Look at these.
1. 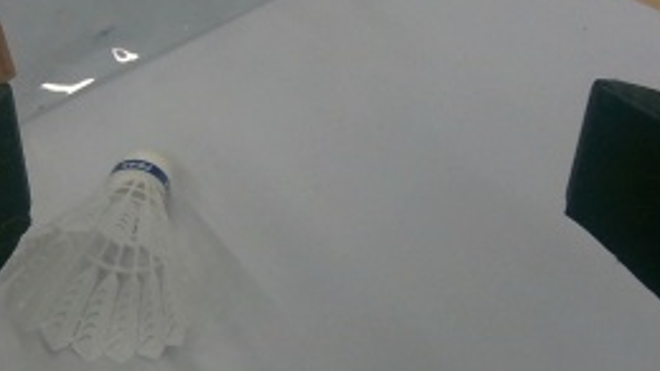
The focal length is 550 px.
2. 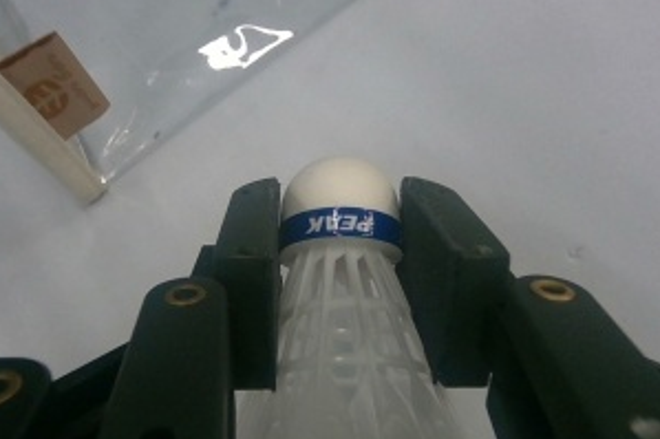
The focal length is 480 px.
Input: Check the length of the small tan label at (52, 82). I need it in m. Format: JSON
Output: {"answer_m": 0.027}
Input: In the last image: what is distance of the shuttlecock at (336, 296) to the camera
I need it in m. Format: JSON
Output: {"answer_m": 0.091}
